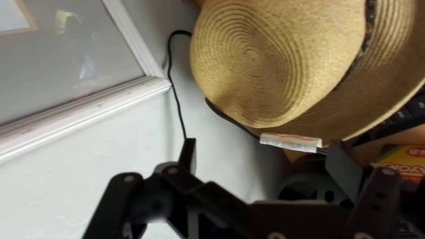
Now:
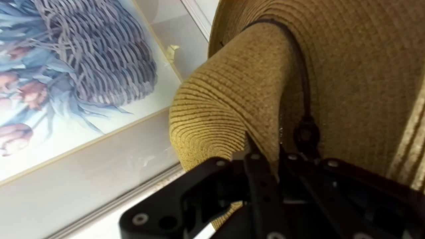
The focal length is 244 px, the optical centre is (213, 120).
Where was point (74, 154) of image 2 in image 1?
out of view
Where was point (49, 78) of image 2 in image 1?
out of view
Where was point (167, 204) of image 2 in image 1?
on the gripper
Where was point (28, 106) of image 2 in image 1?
out of view
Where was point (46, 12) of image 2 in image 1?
out of view
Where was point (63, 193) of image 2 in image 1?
out of view
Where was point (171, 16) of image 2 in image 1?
out of view
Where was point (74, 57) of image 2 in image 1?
out of view
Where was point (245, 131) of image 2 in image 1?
moved
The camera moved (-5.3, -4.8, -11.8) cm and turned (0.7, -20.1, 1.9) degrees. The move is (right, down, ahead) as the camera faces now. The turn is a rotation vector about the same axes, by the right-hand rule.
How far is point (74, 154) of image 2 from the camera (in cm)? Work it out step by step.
In image 1: out of view, so can't triangulate
Depth ≈ 36.8 cm
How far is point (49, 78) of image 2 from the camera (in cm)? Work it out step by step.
In image 1: out of view, so can't triangulate
Depth ≈ 39.5 cm
